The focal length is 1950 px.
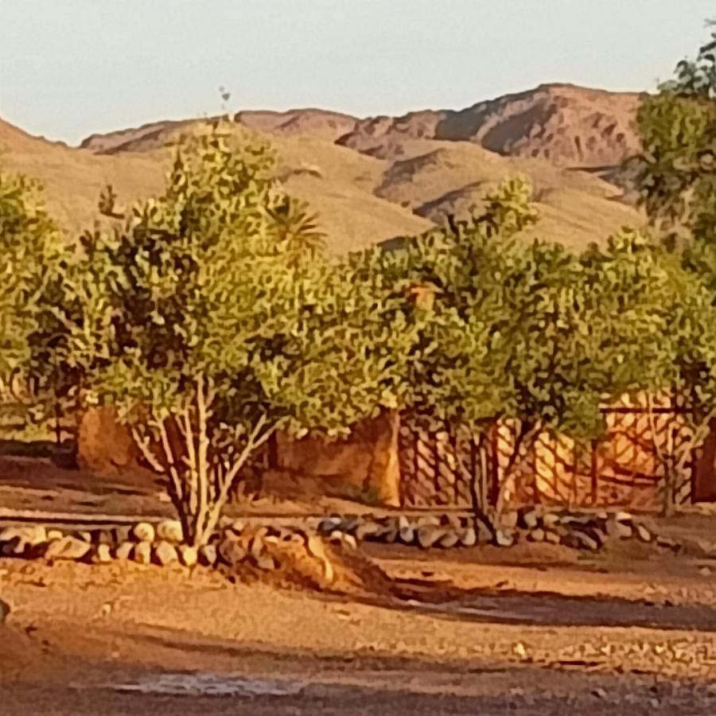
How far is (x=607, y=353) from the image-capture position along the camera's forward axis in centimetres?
2705

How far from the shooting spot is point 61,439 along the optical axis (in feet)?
142

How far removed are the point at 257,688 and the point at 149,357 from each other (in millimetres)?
7876

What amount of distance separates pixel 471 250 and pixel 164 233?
6179 mm

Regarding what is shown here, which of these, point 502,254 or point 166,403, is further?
point 502,254

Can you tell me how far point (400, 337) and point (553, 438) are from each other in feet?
19.7

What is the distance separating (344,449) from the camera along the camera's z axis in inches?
1361

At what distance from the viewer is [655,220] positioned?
2634cm

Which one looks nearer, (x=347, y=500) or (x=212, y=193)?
(x=212, y=193)

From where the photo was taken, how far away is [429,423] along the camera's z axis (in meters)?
33.4

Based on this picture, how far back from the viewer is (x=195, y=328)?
2144cm

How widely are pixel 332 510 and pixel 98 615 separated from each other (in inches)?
535

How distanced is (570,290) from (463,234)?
5.57ft

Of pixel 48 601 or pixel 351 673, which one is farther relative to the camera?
pixel 48 601

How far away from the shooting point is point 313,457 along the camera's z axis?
34.7m

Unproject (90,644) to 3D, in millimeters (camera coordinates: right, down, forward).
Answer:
(-2334, 2493, 16969)

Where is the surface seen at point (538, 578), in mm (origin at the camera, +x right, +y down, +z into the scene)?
(2271, 2770, 24422)

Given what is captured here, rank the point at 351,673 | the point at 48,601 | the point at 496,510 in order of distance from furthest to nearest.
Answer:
the point at 496,510
the point at 48,601
the point at 351,673

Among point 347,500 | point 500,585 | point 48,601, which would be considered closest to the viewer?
point 48,601

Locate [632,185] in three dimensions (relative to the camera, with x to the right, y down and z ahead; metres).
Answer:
(3.77, -2.37, 26.80)

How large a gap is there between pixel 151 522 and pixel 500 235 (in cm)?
637

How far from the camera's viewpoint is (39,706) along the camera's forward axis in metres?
13.5

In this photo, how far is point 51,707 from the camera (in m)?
13.5
